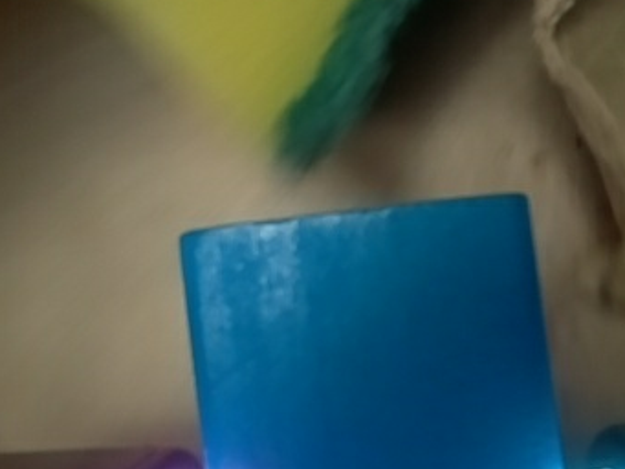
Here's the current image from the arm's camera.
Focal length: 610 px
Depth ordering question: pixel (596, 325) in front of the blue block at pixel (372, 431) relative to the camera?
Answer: Nope.
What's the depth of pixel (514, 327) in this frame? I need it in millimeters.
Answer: Approx. 63 mm.
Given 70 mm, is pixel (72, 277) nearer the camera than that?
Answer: Nope.
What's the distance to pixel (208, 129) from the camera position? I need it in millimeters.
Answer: Approx. 102 mm.
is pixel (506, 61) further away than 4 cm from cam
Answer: Yep.
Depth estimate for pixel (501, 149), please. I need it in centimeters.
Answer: Approx. 8.9 cm.
